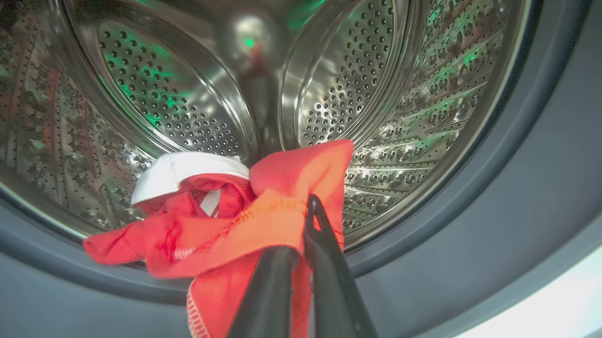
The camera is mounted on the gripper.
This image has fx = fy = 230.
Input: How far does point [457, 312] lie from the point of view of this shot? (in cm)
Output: 11.3 cm
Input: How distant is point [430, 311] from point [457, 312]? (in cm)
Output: 1.4 cm
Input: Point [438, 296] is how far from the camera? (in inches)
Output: 4.9 in
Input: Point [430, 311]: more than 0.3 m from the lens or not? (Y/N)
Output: N
